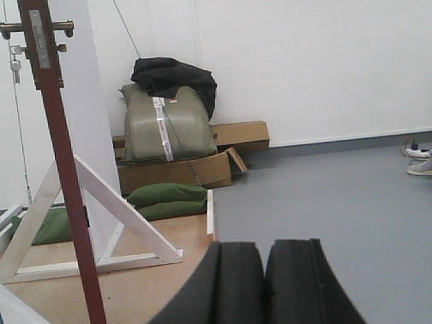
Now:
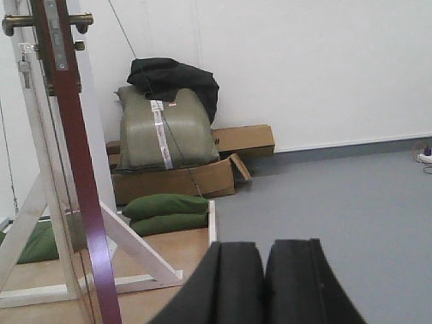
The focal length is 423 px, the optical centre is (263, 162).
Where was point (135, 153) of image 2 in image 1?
[138, 146]
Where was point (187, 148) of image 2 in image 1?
[187, 142]
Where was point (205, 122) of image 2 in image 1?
[204, 117]
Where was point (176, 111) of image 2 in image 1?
[176, 107]
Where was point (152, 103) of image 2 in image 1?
[154, 99]
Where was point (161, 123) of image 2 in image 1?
[163, 119]
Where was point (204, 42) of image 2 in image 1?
[203, 43]
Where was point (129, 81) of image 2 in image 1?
[132, 79]
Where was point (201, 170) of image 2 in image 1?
[200, 162]
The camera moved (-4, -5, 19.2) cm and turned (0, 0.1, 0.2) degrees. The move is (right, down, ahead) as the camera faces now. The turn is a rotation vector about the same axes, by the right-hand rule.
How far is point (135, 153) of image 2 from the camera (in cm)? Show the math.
In image 1: (138, 146)
Lens distortion: small
Without the rotation = (138, 146) rotated by (0, -0.1, -0.2) degrees = (137, 146)
Shift in y = 146 - 153 = -7 px, too small to triangulate
Estimated depth ≈ 257.6 cm
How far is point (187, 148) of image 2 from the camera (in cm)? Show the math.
In image 1: (187, 142)
Lens distortion: small
Without the rotation = (187, 142) rotated by (0, -0.1, -0.2) degrees = (186, 142)
Shift in y = 142 - 148 = -6 px, too small to triangulate
Estimated depth ≈ 263.3 cm
